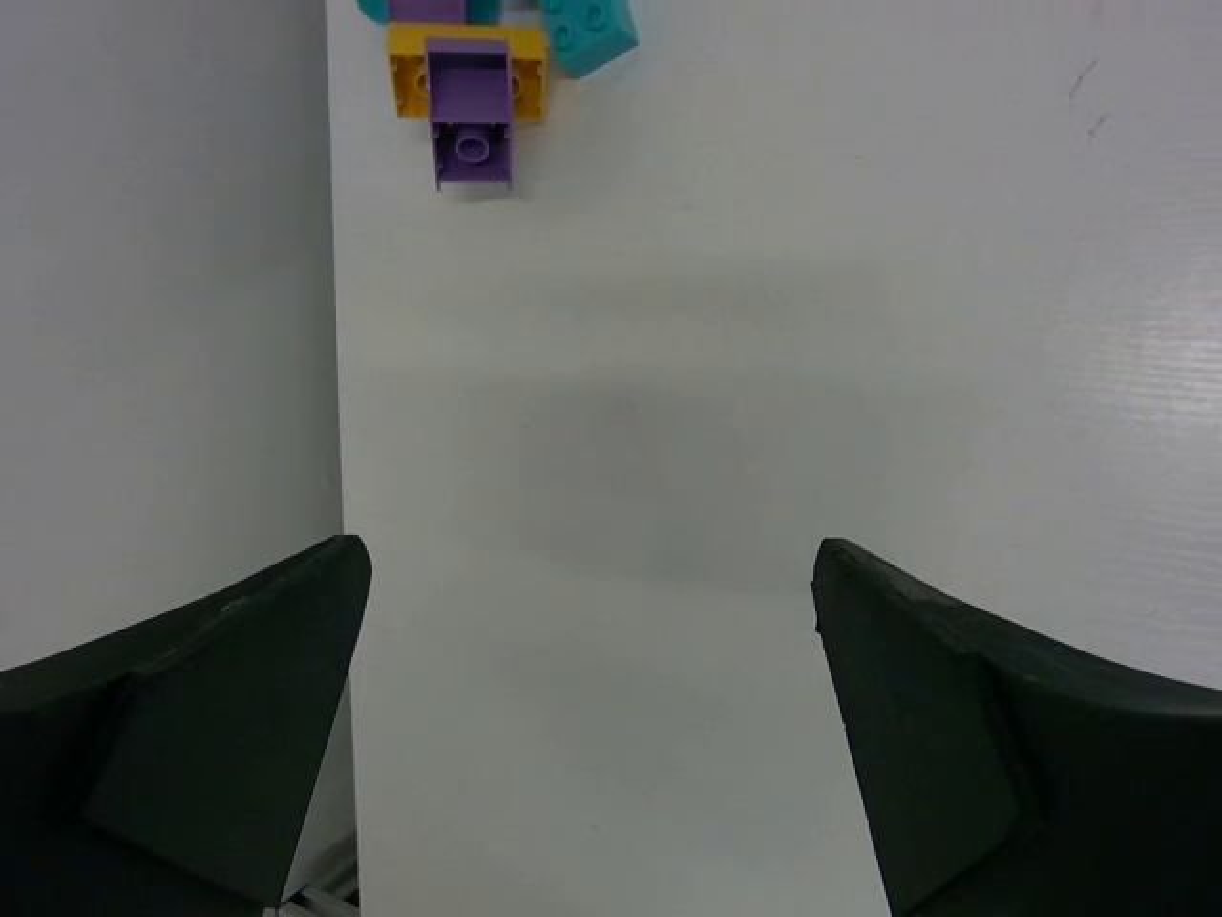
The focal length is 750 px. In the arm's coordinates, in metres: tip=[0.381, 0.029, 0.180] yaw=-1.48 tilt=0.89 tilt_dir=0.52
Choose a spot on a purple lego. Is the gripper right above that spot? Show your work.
Purple lego: pixel (468, 71)
Going straight down, the gripper lands at: (804, 468)
Offset right in the image ~ -0.115 m
Offset up in the image ~ 0.155 m
Image right, in the arm's axes = (cos(yaw), sin(yaw)) = (cos(-1.48), sin(-1.48)) = (0.091, -0.996)
Image up, in the arm's axes = (-sin(yaw), cos(yaw)) = (0.996, 0.091)
Move = offset right * image right + offset up * image up = -0.115 * (0.091, -0.996) + 0.155 * (0.996, 0.091) = (0.144, 0.129) m
Goal = tip + move = (0.381, 0.029) + (0.144, 0.129) = (0.525, 0.158) m
Length of the move = sqrt(0.144**2 + 0.129**2) = 0.193 m
Lined up (within 0.02 m)? 0.193 >= 0.02, so no
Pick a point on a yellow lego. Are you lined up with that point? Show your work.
Yellow lego: pixel (405, 37)
Going straight down, the gripper lands at: (804, 468)
Offset right in the image ~ -0.149 m
Offset up in the image ~ 0.175 m
Image right, in the arm's axes = (cos(yaw), sin(yaw)) = (cos(-1.48), sin(-1.48)) = (0.091, -0.996)
Image up, in the arm's axes = (-sin(yaw), cos(yaw)) = (0.996, 0.091)
Move = offset right * image right + offset up * image up = -0.149 * (0.091, -0.996) + 0.175 * (0.996, 0.091) = (0.161, 0.164) m
Goal = tip + move = (0.381, 0.029) + (0.161, 0.164) = (0.542, 0.193) m
Length of the move = sqrt(0.161**2 + 0.164**2) = 0.230 m
Lined up (within 0.02 m)? 0.230 >= 0.02, so no
